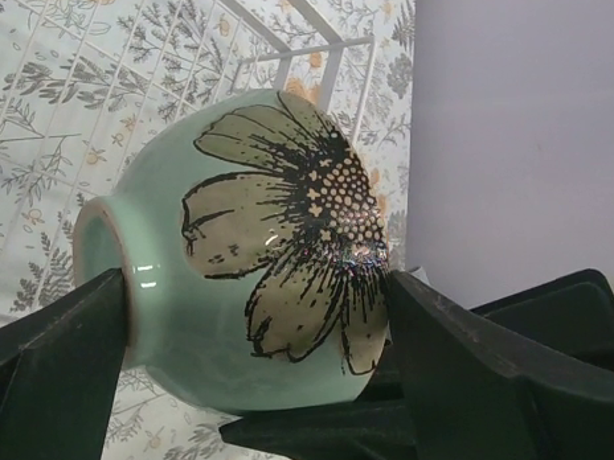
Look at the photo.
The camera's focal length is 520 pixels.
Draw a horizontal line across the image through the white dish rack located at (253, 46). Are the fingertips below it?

yes

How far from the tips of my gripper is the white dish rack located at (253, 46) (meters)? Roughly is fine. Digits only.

0.37

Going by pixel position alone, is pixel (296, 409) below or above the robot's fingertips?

below

